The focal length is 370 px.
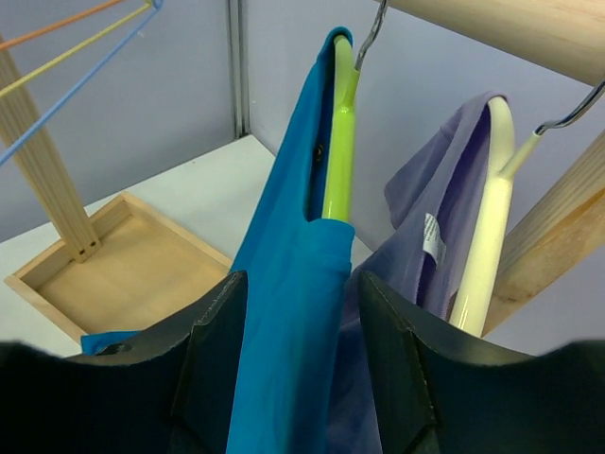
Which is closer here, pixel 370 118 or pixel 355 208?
pixel 370 118

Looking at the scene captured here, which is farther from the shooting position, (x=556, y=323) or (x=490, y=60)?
(x=556, y=323)

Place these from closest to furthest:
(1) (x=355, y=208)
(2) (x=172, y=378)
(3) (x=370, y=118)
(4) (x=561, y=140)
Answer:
(2) (x=172, y=378) → (4) (x=561, y=140) → (3) (x=370, y=118) → (1) (x=355, y=208)

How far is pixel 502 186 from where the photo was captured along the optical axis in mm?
165

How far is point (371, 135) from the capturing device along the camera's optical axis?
597mm

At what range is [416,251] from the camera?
0.249 metres

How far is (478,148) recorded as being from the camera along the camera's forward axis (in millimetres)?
249

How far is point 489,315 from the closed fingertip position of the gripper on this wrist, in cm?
10.8

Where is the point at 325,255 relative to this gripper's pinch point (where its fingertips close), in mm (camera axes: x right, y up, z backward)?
(10, 9, -1)

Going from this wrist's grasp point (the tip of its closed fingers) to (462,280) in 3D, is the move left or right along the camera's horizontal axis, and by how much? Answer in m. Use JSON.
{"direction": "right", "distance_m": 0.065}

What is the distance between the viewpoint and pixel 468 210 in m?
0.242

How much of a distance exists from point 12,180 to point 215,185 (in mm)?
355

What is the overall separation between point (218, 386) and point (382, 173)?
559 mm

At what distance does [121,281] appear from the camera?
63.7 centimetres

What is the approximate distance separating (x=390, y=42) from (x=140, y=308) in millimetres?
557

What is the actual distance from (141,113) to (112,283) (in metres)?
0.328

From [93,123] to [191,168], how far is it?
8.22 inches

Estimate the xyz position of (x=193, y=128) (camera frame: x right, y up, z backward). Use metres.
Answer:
(-0.253, 0.230, -0.825)

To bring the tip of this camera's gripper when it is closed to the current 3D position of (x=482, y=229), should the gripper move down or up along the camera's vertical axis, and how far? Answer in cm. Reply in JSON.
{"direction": "up", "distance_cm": 2.0}

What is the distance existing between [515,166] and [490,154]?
0.021 meters

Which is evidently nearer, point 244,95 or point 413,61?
point 413,61

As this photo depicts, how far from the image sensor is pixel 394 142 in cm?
56.6

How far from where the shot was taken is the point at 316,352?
0.483 ft

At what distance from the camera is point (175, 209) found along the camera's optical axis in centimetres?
74.6

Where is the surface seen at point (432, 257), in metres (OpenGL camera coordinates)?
(0.081, -0.017, -0.236)

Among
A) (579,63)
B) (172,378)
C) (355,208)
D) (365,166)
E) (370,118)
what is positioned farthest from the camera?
(355,208)

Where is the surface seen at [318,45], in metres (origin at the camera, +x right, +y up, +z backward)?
(0.019, 0.296, -0.589)
